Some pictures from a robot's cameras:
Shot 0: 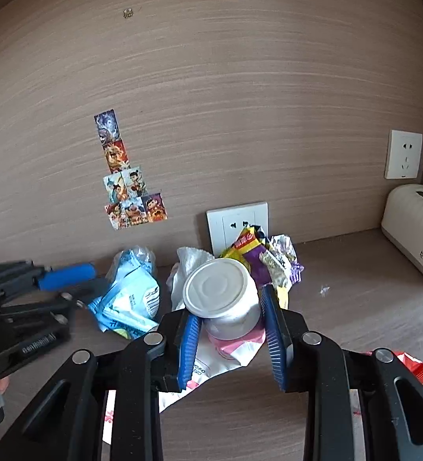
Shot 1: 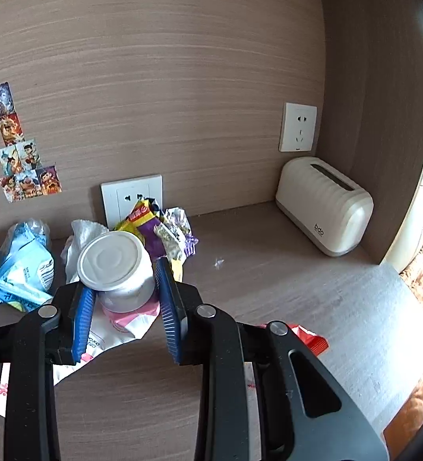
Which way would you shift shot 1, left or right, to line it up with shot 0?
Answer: Right
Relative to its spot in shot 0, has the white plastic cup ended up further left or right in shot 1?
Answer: Left
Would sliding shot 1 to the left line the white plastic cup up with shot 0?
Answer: No
